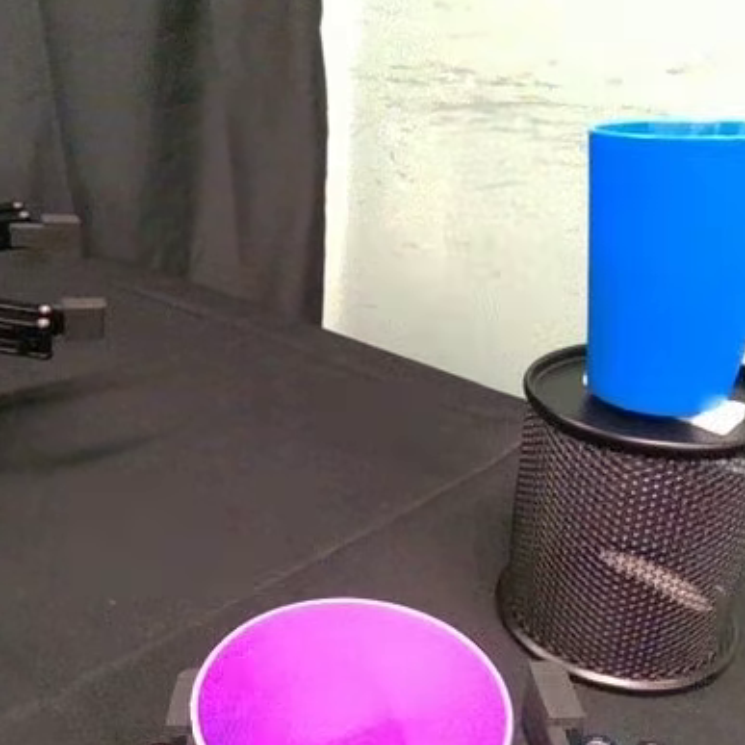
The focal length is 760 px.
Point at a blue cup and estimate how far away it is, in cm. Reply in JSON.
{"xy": [697, 272], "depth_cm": 20.7}
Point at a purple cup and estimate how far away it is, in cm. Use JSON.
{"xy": [349, 722], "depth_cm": 16.7}
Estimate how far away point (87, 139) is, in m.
0.80
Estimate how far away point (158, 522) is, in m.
0.36
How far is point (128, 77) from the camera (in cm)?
79.5
